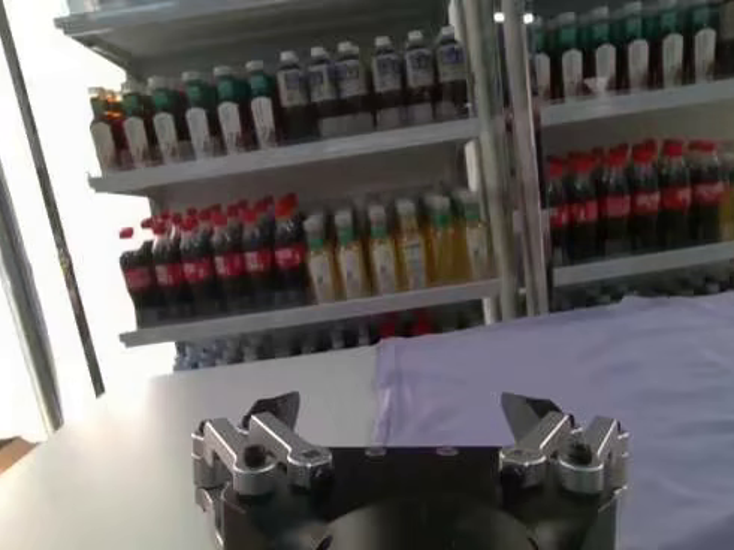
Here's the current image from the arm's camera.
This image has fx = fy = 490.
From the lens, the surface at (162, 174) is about 1.106 meters away.
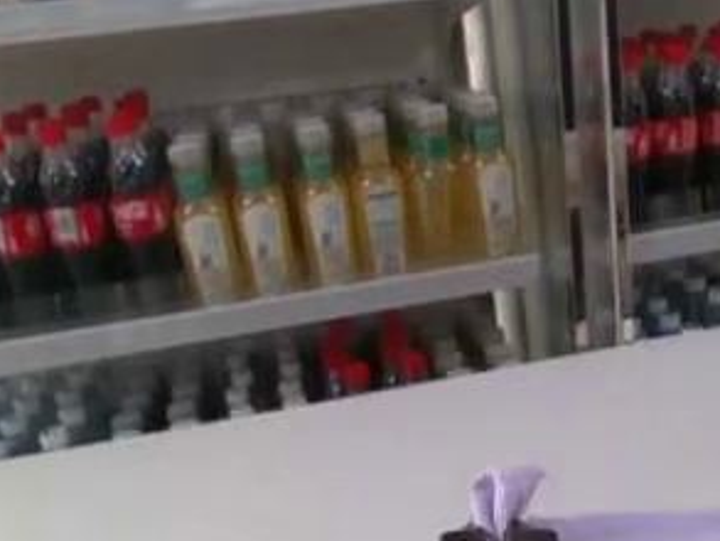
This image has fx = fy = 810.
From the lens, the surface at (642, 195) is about 1.063 meters away.
